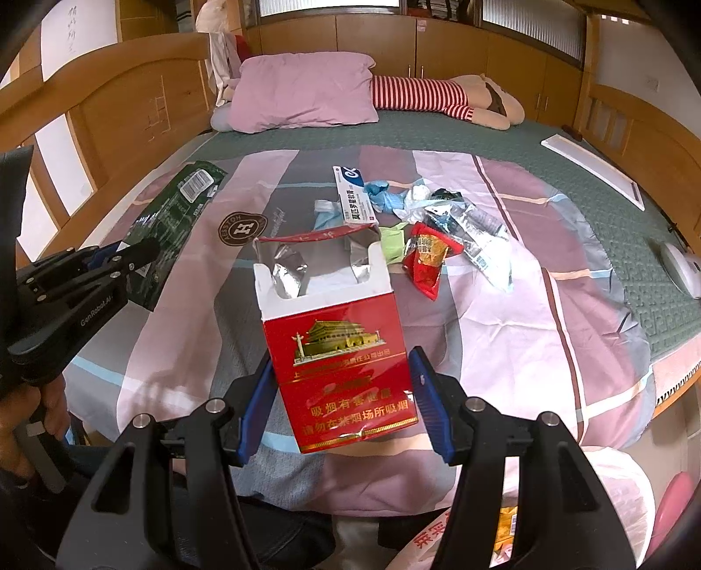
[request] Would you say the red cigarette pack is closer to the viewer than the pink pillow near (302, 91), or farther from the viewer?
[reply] closer
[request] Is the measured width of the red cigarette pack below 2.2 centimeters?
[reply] no
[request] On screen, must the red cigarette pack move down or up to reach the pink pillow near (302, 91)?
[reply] up
